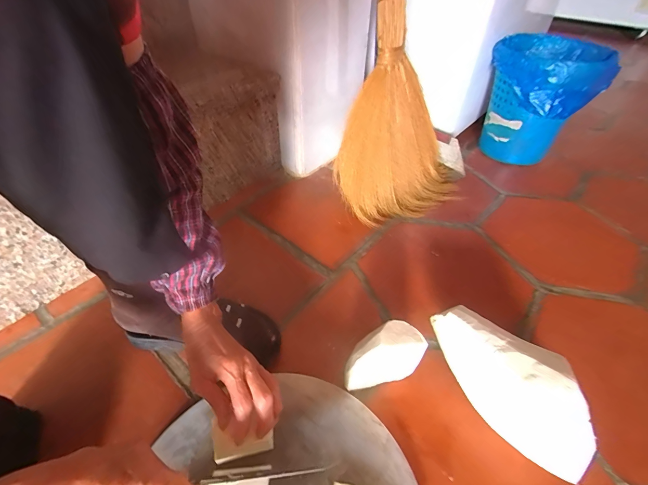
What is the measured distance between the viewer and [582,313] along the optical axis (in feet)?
1.572

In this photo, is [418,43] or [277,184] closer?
[277,184]

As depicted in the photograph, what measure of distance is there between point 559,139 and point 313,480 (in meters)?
1.028

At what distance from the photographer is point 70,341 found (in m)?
0.467

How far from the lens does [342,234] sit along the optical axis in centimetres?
62.0

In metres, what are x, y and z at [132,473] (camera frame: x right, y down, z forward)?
(-0.147, 0.178, 0.242)

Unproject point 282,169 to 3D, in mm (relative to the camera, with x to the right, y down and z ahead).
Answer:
(-102, -180, 769)

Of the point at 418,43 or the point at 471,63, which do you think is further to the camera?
the point at 418,43

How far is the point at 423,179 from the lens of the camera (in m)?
0.698

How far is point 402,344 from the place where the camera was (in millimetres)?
362

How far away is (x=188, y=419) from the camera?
14.95 inches

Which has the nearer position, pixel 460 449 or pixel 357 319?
pixel 460 449

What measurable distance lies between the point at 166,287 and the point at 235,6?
530 millimetres

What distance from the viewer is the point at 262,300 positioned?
1.713 ft

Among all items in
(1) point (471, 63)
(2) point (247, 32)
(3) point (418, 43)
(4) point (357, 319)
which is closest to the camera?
(4) point (357, 319)

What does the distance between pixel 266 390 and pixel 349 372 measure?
0.367ft

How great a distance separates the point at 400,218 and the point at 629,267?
444 mm

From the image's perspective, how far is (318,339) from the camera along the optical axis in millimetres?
466

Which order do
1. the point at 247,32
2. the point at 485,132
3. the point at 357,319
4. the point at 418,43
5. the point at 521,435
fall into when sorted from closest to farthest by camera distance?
1. the point at 521,435
2. the point at 357,319
3. the point at 247,32
4. the point at 485,132
5. the point at 418,43

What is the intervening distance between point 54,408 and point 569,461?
59.9 cm

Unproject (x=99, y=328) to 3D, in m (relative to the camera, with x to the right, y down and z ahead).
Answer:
(-0.348, 0.134, 0.488)

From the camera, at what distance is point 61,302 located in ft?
1.601

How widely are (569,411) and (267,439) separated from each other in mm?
307
